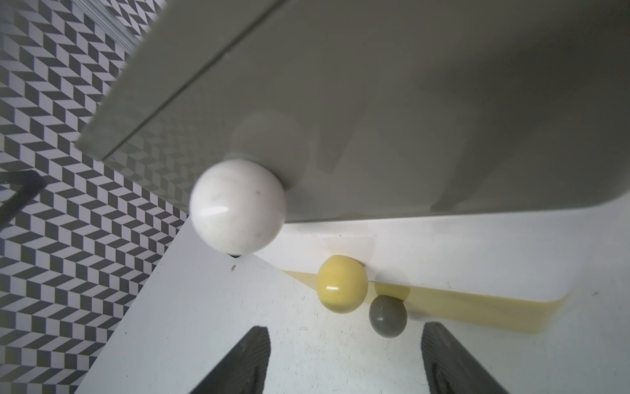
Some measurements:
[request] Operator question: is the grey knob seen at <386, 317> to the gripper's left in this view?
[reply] no
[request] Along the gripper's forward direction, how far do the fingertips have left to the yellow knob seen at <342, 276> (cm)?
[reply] 2.5
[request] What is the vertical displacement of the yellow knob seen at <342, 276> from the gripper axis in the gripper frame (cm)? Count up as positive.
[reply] 0.6
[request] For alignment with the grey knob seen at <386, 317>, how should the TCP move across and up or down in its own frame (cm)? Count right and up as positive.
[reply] (3.2, -4.1)
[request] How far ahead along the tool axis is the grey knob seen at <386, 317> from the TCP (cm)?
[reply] 4.0
